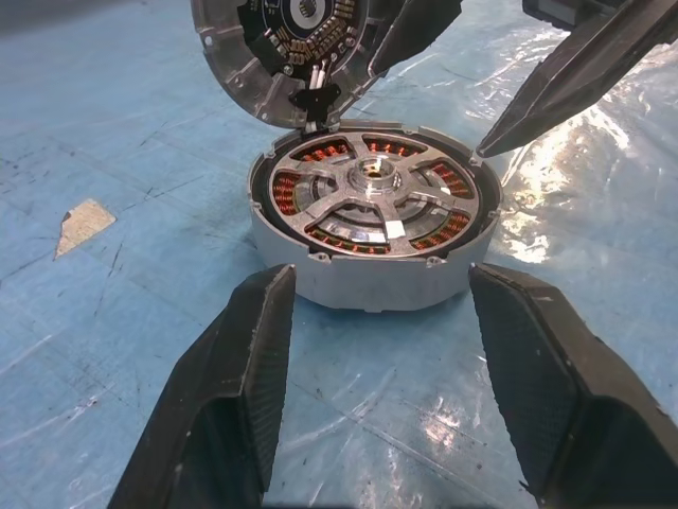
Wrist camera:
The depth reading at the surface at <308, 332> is fifteen centimetres.
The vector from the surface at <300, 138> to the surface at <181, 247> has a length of seven centimetres.
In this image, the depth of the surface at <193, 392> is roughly six centimetres.
